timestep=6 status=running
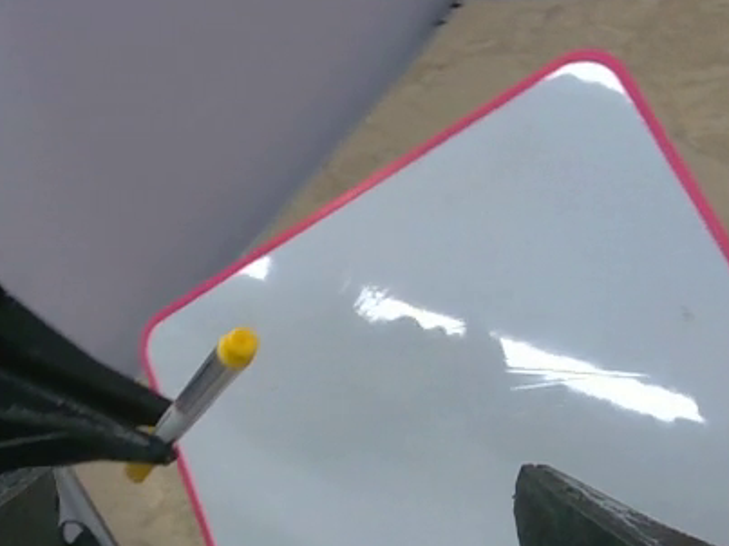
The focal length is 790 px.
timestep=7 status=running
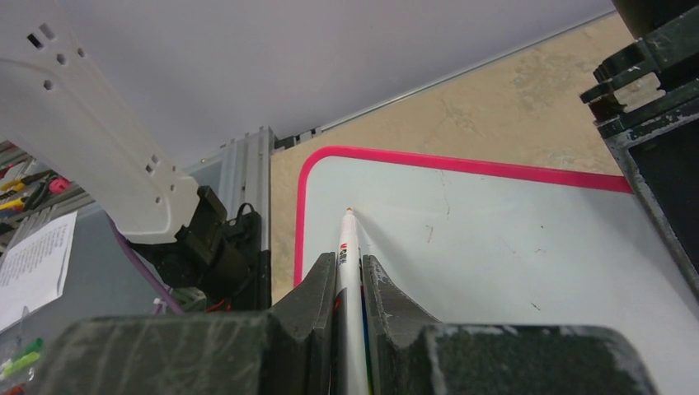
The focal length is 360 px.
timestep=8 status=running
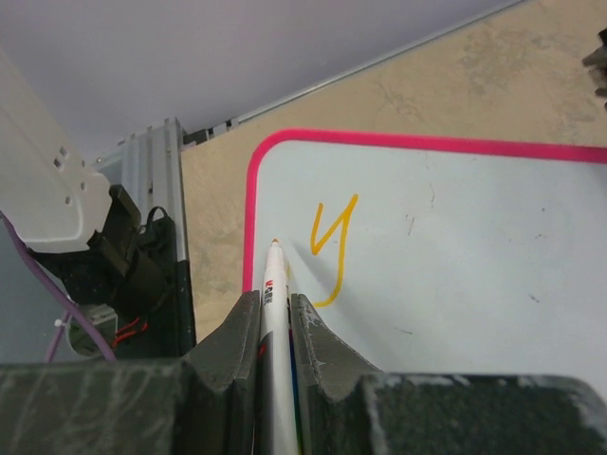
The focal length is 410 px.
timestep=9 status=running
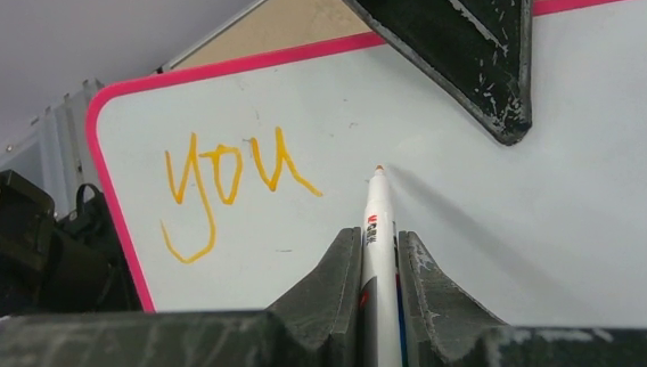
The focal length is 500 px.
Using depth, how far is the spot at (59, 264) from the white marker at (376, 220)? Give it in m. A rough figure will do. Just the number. 0.37
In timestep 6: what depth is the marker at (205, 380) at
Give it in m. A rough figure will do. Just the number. 0.24
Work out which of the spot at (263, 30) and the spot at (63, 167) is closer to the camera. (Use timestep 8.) spot at (63, 167)
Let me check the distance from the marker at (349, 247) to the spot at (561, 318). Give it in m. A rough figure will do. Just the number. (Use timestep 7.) 0.09
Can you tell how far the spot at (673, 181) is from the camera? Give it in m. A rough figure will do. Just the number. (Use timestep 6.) 0.42
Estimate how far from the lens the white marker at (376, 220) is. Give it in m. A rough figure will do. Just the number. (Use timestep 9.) 0.14
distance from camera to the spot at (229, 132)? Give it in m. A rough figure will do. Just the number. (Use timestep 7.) 0.63
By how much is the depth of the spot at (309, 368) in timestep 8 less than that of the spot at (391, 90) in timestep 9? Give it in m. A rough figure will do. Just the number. 0.11
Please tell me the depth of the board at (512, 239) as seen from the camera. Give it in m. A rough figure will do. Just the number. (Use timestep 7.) 0.15
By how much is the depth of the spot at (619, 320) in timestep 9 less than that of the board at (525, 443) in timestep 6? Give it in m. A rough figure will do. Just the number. 0.24
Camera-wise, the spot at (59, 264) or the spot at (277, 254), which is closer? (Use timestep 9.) spot at (277, 254)
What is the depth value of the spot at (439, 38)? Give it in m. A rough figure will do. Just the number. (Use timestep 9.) 0.16
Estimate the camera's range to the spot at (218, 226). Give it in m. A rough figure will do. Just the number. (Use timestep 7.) 0.37
